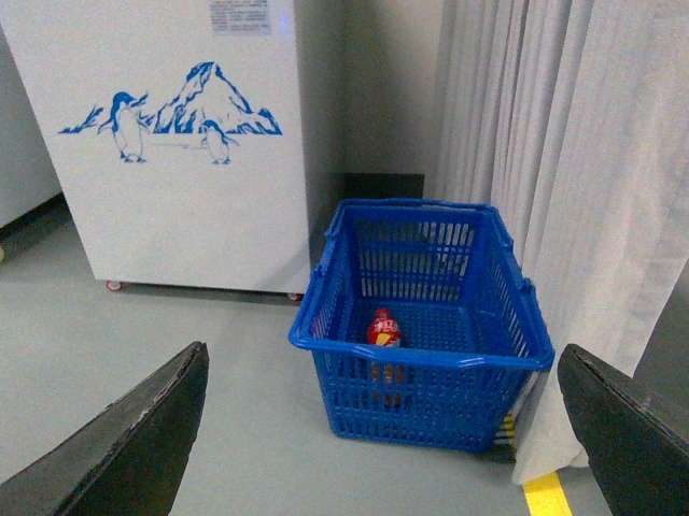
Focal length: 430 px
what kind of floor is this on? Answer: It's a plain, smooth grey floor.
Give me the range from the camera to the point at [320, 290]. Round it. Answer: 0.65 m
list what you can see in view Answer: A blue plastic basket with a small red item inside, a white cabinet with a penguin and mountain drawing, a pale curtain, yellow floor tape and two dark gripper fingers.
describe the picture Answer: A gripper camera faces a blue plastic basket holding one small red item, with a white penguin-decorated cabinet on the left and a pale curtain on the right.
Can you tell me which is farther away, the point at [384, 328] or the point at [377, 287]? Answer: the point at [377, 287]
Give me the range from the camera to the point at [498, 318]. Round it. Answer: 0.70 m
